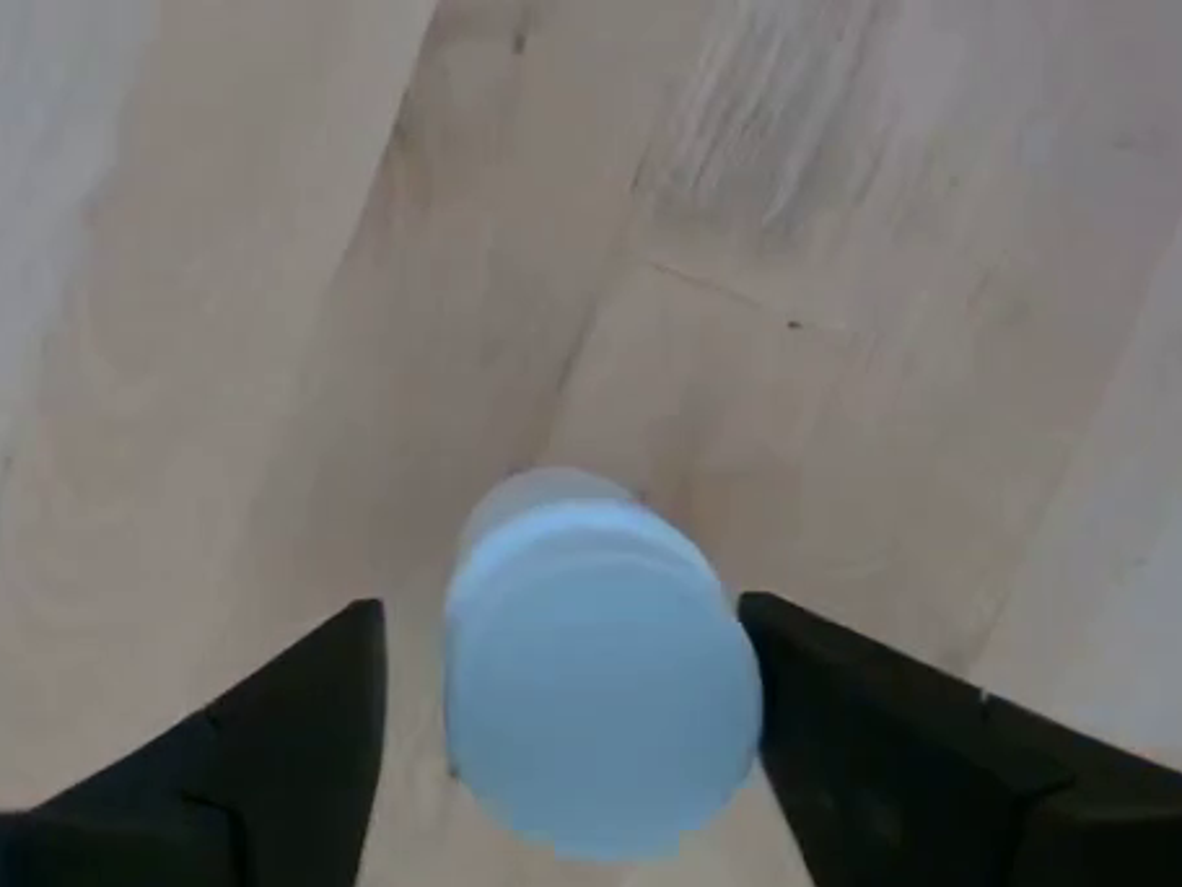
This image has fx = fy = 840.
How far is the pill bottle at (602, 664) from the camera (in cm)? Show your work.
True span ≈ 3.4 cm
Edge pixels: (445, 660), (758, 669)
Span in pixels = √((758 − 445)² + (669 − 660)²) = 313 px
Distance = focal length × true span ÷ span in pixels = 840 × 3.4 ÷ 313 = 9.1 cm
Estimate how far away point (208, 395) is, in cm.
15.7
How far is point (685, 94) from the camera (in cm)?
15.1
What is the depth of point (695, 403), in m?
0.157
